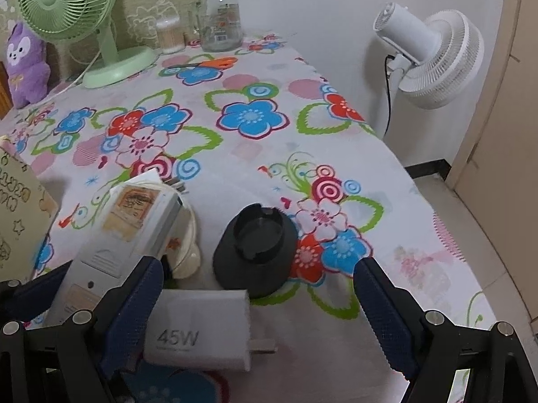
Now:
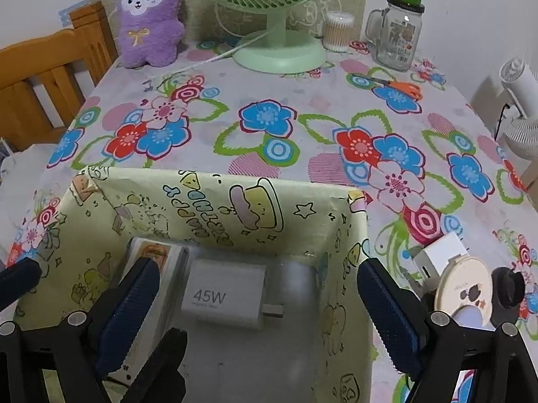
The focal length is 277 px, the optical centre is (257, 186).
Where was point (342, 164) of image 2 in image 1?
[102, 140]
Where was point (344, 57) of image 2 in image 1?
[171, 56]
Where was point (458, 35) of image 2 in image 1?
[316, 2]
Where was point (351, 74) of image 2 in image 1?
[167, 67]
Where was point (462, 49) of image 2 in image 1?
[327, 15]
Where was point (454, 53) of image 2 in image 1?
[318, 22]
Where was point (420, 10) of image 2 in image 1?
out of view
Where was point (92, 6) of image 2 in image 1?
out of view
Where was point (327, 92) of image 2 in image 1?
[131, 88]
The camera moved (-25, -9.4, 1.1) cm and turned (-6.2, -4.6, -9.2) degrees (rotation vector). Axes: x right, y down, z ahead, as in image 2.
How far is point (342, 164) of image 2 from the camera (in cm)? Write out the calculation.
Same point in image 1: (102, 140)
Lens distortion: too large to triangulate
Estimated depth ≈ 29.9 cm
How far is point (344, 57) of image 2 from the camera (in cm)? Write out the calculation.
Same point in image 1: (171, 56)
Lens distortion: too large to triangulate
Estimated depth ≈ 46.8 cm
